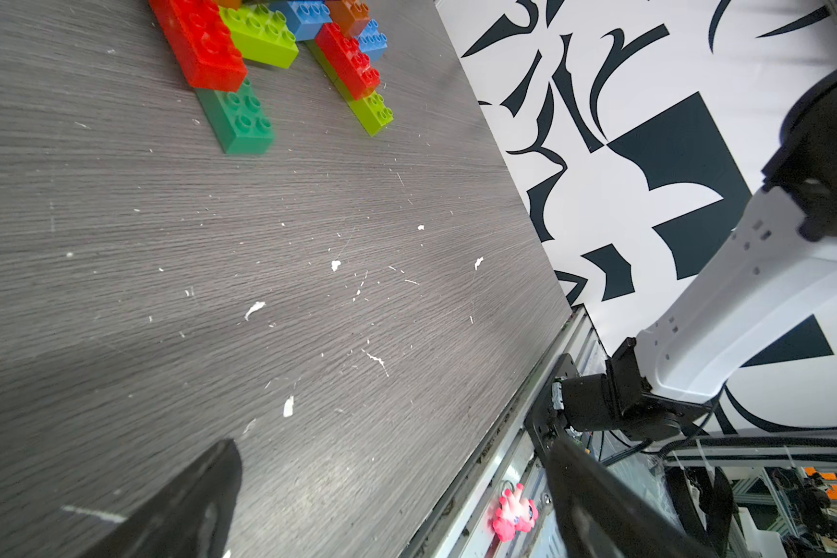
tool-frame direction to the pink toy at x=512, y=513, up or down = down
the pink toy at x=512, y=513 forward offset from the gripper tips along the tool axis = 10.4cm
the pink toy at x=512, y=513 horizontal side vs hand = right
